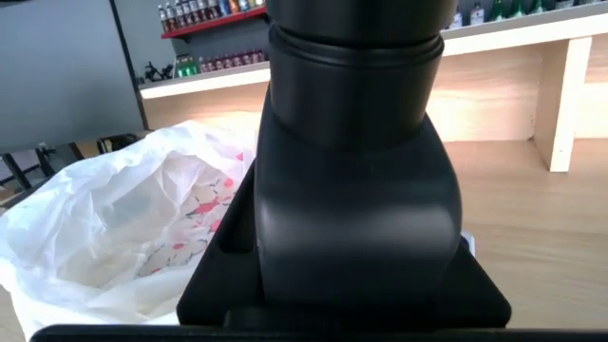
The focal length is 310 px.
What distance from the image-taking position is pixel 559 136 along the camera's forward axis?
1.281ft

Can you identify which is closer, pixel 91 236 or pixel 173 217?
pixel 91 236

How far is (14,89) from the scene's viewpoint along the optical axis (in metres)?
0.71

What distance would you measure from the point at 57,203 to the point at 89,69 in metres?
0.46

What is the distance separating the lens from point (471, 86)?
48.9cm

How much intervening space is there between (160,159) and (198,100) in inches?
13.35

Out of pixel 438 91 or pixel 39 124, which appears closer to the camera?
pixel 438 91

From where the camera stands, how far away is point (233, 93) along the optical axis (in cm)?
68.9

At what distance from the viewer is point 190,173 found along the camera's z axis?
514 millimetres

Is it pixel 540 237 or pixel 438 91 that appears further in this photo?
pixel 438 91

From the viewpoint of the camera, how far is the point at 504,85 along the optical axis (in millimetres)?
466

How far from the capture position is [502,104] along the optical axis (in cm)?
48.2

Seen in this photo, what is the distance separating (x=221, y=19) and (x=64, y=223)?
197.2 cm

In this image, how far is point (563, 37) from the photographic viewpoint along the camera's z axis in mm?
337

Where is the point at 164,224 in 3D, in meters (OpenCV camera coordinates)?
(-0.216, 0.086, 0.481)

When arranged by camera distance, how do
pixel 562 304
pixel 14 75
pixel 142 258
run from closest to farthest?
pixel 562 304, pixel 142 258, pixel 14 75

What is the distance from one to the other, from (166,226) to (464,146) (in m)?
0.51

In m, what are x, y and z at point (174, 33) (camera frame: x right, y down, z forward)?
(-0.906, -0.957, 2.164)

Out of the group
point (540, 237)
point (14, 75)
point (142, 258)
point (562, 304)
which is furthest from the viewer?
point (14, 75)

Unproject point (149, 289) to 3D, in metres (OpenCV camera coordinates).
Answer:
(-0.164, 0.128, 0.328)

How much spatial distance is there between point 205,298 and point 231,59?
2.24m

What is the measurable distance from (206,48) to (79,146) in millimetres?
1791

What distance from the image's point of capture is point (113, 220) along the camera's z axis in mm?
409
